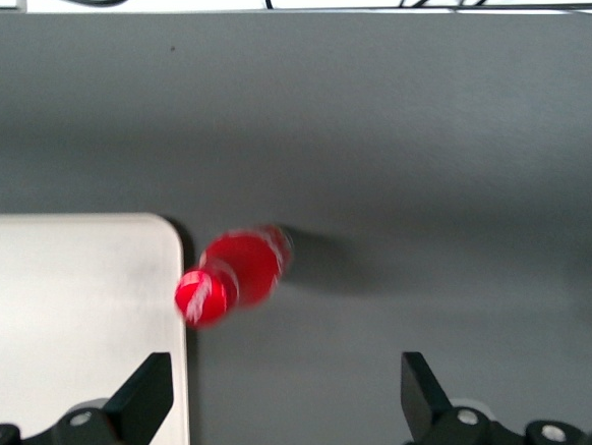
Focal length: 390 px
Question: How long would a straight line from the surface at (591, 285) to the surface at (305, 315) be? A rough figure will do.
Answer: About 10 in

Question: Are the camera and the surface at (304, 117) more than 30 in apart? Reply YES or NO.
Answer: NO

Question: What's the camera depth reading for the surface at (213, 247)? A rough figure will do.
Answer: About 10 in

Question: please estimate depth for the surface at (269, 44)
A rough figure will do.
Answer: About 14 in

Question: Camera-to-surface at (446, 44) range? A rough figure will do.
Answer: About 14 in

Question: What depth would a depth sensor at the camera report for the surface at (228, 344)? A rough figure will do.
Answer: About 15 in

